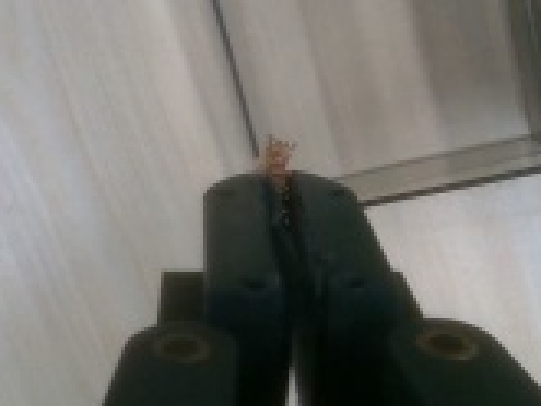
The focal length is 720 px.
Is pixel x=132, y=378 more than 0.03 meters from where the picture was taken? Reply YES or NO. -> YES
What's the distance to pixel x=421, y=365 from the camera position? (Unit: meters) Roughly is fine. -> It's about 0.07 meters away.
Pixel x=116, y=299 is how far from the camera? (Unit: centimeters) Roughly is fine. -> Roughly 24 centimeters from the viewpoint.
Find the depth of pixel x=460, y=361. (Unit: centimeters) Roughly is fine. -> I'd estimate 7 centimeters.
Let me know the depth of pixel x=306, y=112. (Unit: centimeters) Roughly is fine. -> Pixel x=306, y=112 sits about 22 centimeters away.
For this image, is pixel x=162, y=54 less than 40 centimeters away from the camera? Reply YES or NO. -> YES
